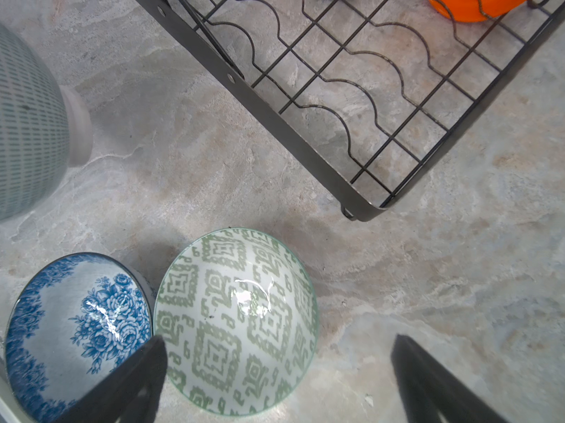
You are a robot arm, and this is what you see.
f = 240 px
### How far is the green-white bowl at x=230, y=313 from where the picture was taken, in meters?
0.210 m

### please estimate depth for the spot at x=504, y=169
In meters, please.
0.222 m

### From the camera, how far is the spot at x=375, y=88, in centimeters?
24.2 cm

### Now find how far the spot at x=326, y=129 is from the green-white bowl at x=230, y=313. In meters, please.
0.187 m

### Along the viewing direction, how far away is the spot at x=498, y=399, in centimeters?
19.5 cm

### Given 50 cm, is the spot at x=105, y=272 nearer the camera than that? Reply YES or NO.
YES

